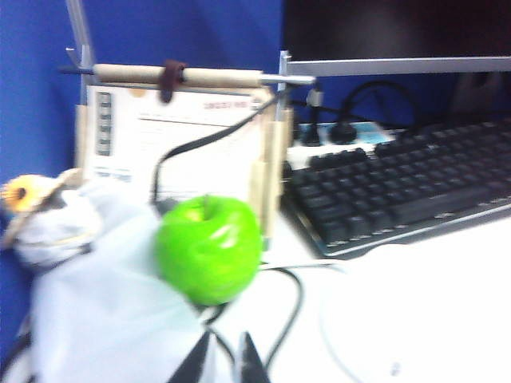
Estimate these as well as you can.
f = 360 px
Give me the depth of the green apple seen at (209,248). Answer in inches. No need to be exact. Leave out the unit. 9
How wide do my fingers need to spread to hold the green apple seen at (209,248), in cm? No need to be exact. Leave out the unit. 8
